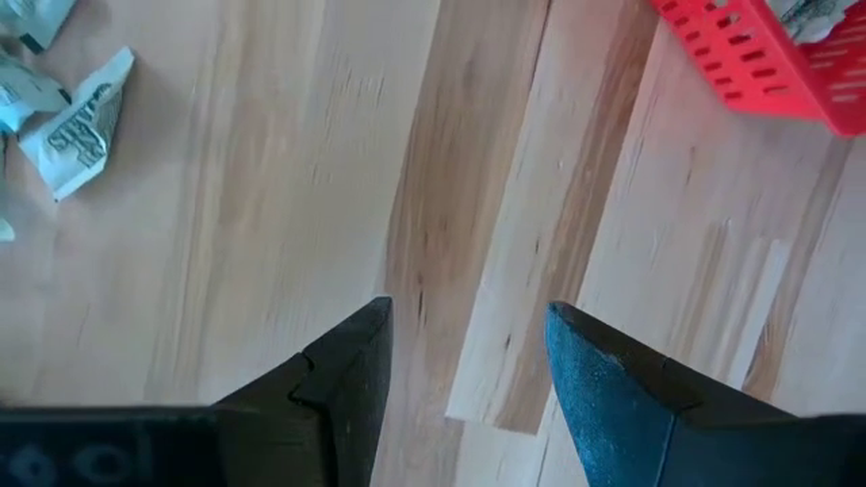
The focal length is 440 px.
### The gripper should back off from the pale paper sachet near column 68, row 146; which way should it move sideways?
Right.

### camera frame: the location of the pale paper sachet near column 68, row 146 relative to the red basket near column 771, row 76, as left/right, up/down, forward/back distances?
10.1 in to the left / 0.6 in down / 1.2 in forward.

